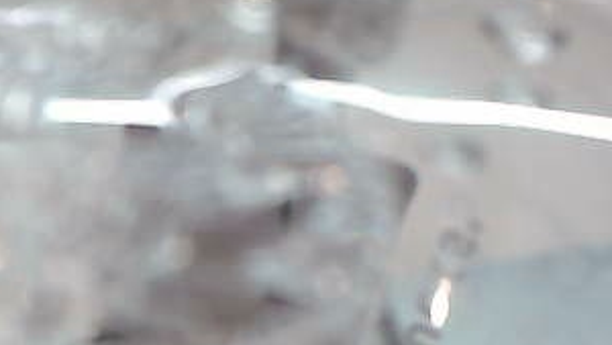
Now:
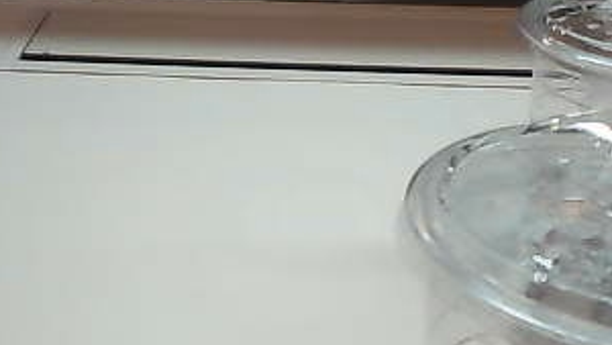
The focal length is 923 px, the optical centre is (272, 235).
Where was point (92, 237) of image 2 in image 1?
out of view
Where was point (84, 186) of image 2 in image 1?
out of view
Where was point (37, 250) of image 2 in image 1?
out of view
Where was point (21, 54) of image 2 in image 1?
out of view
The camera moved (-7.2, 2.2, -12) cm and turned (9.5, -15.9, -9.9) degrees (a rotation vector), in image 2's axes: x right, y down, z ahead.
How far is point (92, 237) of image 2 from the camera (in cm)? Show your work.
Match in image 1: out of view, so can't triangulate
Depth ≈ 42.9 cm
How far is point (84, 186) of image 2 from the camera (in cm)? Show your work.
Match in image 1: out of view, so can't triangulate
Depth ≈ 47.0 cm
